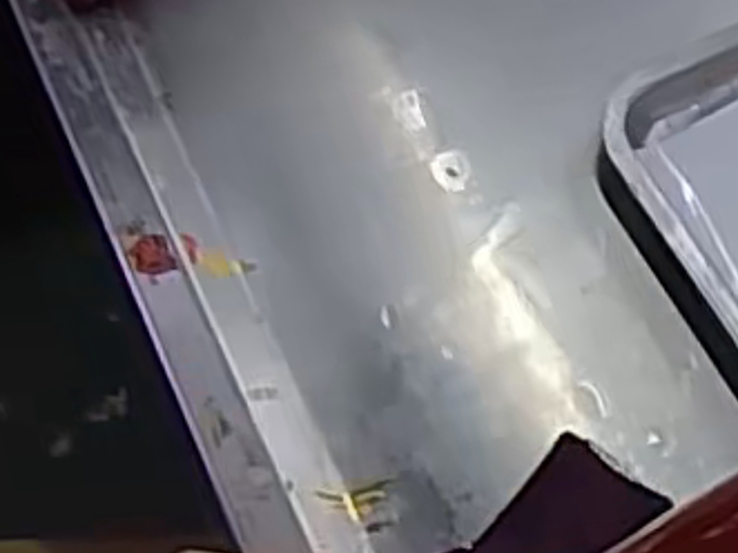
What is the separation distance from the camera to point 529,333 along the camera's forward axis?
0.517 metres

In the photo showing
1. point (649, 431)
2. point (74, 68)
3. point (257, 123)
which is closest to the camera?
point (649, 431)

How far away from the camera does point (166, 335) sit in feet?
1.702

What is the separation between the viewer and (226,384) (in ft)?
1.647

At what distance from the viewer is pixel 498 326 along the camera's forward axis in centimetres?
51.8

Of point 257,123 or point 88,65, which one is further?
point 257,123

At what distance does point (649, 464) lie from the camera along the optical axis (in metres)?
0.489

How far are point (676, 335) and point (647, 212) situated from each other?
52mm

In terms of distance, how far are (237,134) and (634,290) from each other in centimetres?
24.2

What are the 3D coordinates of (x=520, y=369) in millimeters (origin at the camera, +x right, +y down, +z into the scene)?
(61, 37, 511)

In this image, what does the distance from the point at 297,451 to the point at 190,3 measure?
0.236 meters

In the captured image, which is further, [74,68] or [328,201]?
[328,201]

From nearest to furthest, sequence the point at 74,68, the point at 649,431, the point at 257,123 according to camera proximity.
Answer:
the point at 649,431, the point at 74,68, the point at 257,123

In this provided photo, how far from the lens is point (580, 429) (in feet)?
1.628

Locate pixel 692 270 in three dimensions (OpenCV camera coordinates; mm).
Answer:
(134, -2, 520)

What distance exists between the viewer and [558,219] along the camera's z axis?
0.546 meters

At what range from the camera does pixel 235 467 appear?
19.22 inches

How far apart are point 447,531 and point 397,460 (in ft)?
0.122

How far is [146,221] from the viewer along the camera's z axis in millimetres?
540

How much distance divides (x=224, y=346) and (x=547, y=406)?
0.130 m

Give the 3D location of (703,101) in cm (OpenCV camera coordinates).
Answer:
(15.2, -7.9, 56.5)

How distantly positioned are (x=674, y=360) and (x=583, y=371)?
38 millimetres
